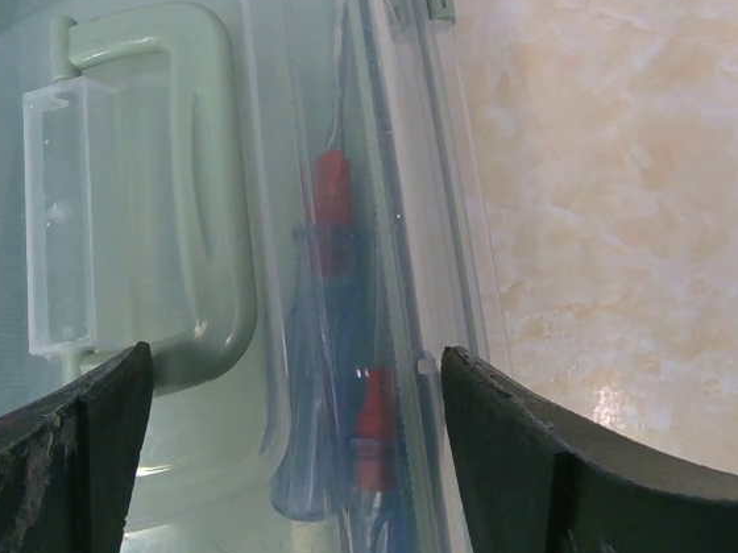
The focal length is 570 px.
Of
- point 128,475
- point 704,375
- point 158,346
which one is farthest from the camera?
point 704,375

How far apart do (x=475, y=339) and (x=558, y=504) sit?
0.253 m

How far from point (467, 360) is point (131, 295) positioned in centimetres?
8.9

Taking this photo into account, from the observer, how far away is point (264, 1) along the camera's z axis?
0.163 metres

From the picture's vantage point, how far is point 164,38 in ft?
0.524

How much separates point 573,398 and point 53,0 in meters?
0.306

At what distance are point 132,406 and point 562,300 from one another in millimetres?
265

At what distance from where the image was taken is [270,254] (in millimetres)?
156

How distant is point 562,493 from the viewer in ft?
0.270

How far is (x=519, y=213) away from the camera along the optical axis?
34.5cm

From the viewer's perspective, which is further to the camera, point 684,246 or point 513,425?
point 684,246

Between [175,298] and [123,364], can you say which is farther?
[175,298]

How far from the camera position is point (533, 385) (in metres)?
0.331

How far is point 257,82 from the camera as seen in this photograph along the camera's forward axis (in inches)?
6.23

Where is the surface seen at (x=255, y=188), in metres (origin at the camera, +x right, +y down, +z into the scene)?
(-0.032, -0.024, 0.155)

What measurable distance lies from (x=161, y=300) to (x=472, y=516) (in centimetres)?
9.3

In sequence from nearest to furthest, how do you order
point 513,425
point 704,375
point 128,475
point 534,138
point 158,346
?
point 513,425 < point 128,475 < point 158,346 < point 704,375 < point 534,138

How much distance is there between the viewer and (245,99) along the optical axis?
15.7 cm

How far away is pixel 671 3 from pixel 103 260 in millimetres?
350

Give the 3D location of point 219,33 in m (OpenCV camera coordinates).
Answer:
(-0.043, -0.069, 0.158)

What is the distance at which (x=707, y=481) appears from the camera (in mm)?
73

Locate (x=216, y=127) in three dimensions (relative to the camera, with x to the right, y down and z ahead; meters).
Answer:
(-0.042, -0.041, 0.153)

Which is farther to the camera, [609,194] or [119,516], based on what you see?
[609,194]
